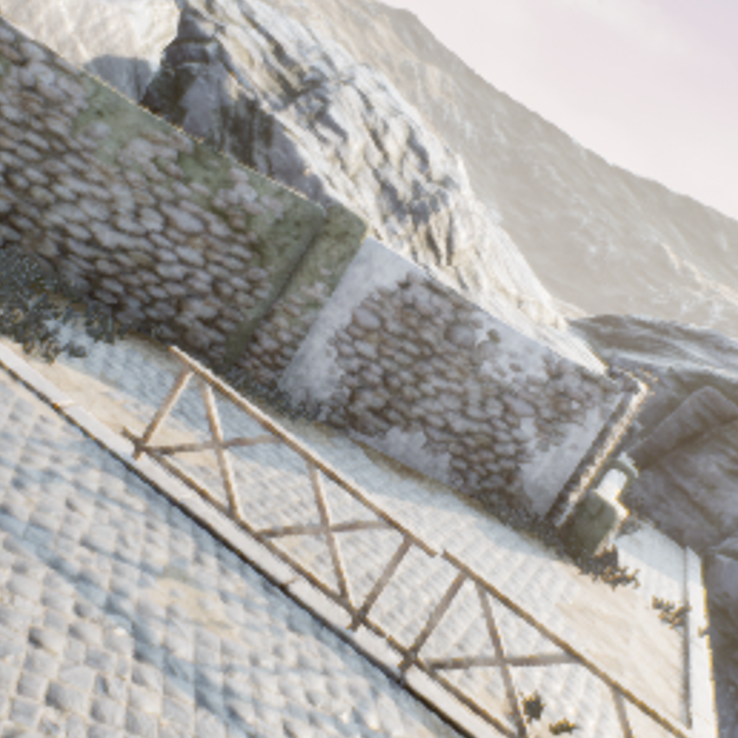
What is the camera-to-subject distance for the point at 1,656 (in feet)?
20.4

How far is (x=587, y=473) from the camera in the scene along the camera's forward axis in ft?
54.0

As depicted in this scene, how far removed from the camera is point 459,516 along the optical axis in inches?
578

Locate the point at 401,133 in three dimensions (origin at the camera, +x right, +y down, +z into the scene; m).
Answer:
(0.96, -6.43, 24.31)

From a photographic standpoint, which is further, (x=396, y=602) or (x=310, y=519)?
(x=310, y=519)

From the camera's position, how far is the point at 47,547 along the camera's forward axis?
7602 mm

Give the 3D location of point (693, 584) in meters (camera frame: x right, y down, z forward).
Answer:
(6.88, 4.47, 19.18)

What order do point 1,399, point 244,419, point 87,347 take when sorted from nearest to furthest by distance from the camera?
point 1,399 → point 87,347 → point 244,419

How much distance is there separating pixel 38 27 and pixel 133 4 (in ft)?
7.35

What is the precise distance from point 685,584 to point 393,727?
42.5 feet

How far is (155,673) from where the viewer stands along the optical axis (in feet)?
22.7

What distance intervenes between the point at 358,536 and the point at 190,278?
16.3ft

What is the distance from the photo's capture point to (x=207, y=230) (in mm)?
13825

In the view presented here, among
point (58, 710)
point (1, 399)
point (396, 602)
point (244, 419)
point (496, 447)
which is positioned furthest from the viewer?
point (496, 447)

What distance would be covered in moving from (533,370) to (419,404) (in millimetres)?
2070

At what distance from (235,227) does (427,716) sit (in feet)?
26.1

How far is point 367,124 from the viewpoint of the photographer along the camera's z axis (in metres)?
23.2

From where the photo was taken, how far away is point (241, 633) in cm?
805

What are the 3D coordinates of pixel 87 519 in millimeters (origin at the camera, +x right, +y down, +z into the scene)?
(-2442, 1287, 8338)

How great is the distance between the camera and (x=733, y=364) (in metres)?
31.5

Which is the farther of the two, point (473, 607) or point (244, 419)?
point (244, 419)

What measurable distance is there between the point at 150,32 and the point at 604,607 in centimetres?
1293

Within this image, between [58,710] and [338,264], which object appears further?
[338,264]
